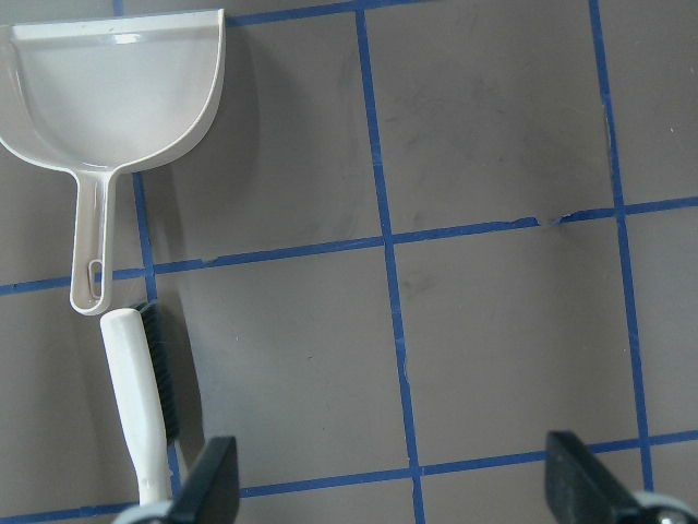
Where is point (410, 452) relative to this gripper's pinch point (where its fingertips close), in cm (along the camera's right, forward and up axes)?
(4.6, 35.9, -14.0)

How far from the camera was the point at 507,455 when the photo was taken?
519 millimetres

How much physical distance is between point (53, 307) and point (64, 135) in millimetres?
175

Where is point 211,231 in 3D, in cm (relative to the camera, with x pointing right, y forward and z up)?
(-14.7, 51.4, 2.7)

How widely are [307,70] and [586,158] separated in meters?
0.297

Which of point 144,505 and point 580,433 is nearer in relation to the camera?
point 144,505

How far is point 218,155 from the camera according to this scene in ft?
1.680

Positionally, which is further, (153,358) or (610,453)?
(610,453)

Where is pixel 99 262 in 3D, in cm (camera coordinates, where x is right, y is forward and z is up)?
(-23.5, 46.3, -0.4)

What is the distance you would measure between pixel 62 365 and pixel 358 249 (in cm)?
32.6

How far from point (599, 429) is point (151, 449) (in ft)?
1.453

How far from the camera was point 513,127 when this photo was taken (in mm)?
512

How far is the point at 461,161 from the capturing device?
0.512 metres

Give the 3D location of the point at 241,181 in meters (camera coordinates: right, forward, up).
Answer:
(-0.116, 0.513, 0.078)

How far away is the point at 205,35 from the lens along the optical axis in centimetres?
50.8

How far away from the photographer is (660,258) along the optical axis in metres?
0.515

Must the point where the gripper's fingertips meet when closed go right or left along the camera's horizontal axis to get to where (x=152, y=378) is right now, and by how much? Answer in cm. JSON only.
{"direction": "left", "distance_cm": 20.0}

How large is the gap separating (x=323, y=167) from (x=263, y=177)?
62 millimetres

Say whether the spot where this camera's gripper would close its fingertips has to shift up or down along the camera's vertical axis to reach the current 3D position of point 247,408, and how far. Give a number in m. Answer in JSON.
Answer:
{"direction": "down", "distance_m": 0.094}

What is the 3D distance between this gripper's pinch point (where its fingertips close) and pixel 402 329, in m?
0.359

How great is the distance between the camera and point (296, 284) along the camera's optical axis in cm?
51.5

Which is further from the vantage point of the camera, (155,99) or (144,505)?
(155,99)

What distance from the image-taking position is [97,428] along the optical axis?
0.518 metres

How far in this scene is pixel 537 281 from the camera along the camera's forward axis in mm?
515

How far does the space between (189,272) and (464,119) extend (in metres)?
0.320
